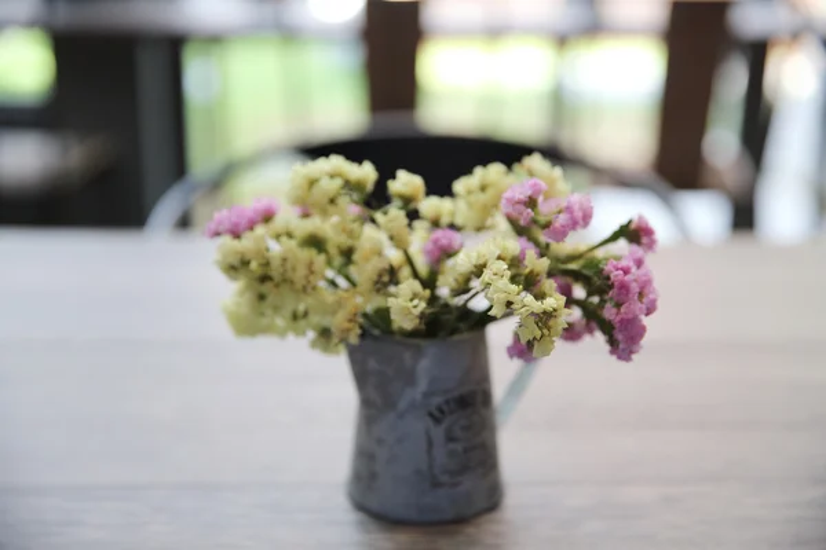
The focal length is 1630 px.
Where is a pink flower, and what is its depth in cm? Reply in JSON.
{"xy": [629, 301], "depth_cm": 83.1}
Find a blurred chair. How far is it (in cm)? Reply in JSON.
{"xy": [409, 156], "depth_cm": 156.7}
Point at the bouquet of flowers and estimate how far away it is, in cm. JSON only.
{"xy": [434, 260], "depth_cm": 89.0}
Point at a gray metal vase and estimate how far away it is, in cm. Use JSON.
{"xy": [424, 429], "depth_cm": 89.4}
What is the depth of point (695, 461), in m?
1.005
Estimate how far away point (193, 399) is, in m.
1.085
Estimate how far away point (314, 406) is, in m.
1.079
